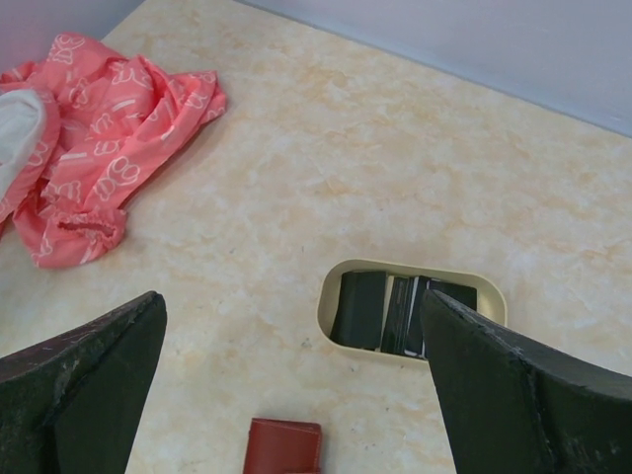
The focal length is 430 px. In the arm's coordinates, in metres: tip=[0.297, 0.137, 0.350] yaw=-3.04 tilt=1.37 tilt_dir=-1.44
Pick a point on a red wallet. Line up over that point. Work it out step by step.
Red wallet: at (284, 441)
Spot straight below the gripper: (344, 415)
Gap right in the image: about -0.058 m
Gap up in the image: about -0.026 m
Image right, in the arm's axes = (cos(yaw), sin(yaw)) = (cos(-3.04), sin(-3.04)) = (-0.995, -0.101)
Image up, in the arm's axes = (-sin(yaw), cos(yaw)) = (0.101, -0.995)
Move = gap right * image right + gap up * image up = -0.058 * (-0.995, -0.101) + (-0.026) * (0.101, -0.995) = (0.055, 0.032) m
New position = tip + move = (0.297, 0.137) + (0.055, 0.032) = (0.352, 0.169) m
Length of the move = sqrt(0.055^2 + 0.032^2) = 0.064 m
Lined up before the move (within 0.02 m)? 0.064 >= 0.02, so no
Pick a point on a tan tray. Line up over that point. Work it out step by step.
Tan tray: at (491, 303)
Spot straight below the gripper: (344, 415)
Gap right in the image: about 0.164 m
Gap up in the image: about 0.108 m
Image right, in the arm's axes = (cos(yaw), sin(yaw)) = (cos(-3.04), sin(-3.04)) = (-0.995, -0.101)
Image up, in the arm's axes = (-sin(yaw), cos(yaw)) = (0.101, -0.995)
Move = gap right * image right + gap up * image up = 0.164 * (-0.995, -0.101) + 0.108 * (0.101, -0.995) = (-0.152, -0.124) m
New position = tip + move = (0.297, 0.137) + (-0.152, -0.124) = (0.145, 0.013) m
Length of the move = sqrt((-0.152)^2 + (-0.124)^2) = 0.196 m
Lined up before the move (within 0.02 m)? 0.196 >= 0.02, so no
